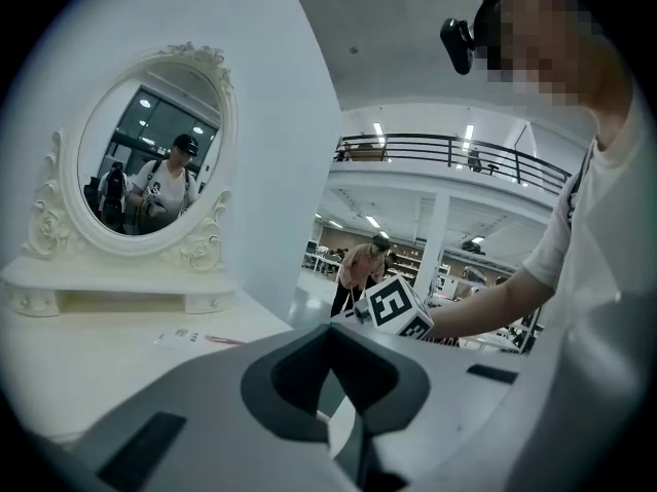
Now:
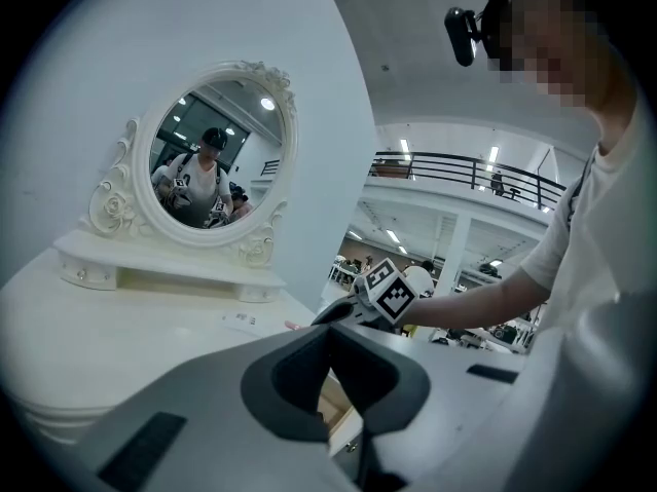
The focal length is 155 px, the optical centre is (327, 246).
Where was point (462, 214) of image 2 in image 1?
[440, 193]
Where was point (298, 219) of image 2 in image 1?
[250, 210]
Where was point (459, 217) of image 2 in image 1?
[437, 196]
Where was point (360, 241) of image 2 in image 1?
[341, 230]
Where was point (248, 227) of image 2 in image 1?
[186, 226]
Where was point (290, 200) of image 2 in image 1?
[235, 191]
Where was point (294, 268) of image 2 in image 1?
[255, 267]
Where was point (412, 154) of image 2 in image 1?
[386, 136]
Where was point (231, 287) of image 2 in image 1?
[178, 298]
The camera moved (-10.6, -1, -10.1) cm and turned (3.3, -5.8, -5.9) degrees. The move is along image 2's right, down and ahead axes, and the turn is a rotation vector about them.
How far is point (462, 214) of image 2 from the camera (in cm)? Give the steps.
In image 1: (440, 193)
Lens distortion: too large to triangulate
Depth ~ 205.3 cm
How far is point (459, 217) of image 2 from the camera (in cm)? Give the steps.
In image 1: (437, 196)
Lens distortion: too large to triangulate
Depth ~ 207.8 cm
